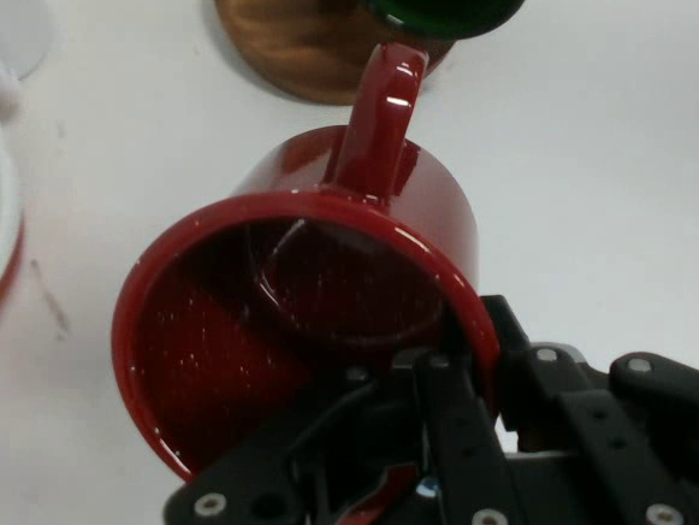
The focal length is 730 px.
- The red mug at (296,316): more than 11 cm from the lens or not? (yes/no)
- Yes
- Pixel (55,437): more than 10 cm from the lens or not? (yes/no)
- Yes
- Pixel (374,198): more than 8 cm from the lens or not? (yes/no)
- Yes
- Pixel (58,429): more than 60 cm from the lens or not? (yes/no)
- No
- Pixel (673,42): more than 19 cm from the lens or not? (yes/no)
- Yes
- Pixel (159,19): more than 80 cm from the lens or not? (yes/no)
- No
